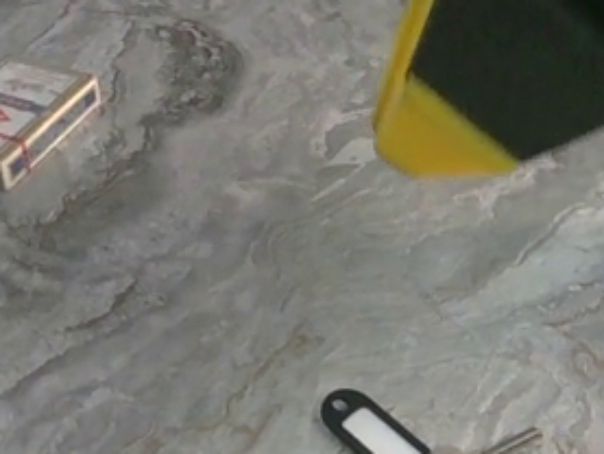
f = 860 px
Depth to the black tag, please. Not visible? Then just say "skip". Approximately 31.3 centimeters.
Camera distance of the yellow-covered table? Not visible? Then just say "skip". skip
What's the 3D distance the point at (391, 411) to the point at (212, 352)? ~7.5 centimeters
